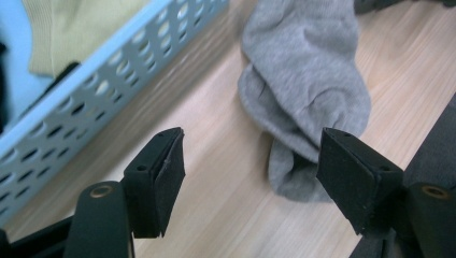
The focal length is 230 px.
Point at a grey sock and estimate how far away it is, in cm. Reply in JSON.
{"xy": [301, 85], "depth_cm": 16.1}
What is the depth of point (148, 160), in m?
0.07
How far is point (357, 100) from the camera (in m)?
0.16
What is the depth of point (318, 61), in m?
0.17
